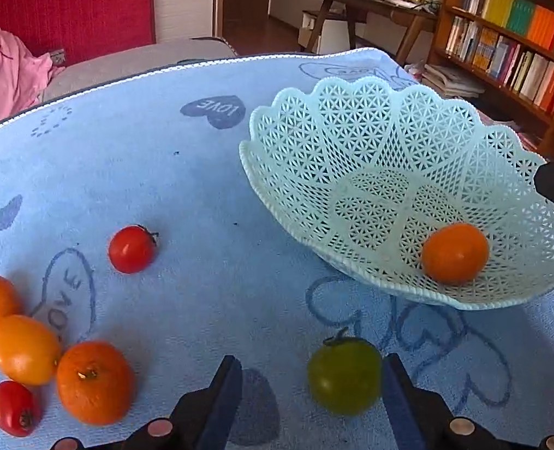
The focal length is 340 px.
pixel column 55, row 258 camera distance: 19.1 centimeters
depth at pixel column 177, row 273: 18.7 centimeters
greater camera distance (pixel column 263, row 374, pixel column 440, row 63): Pixel column 440, row 63
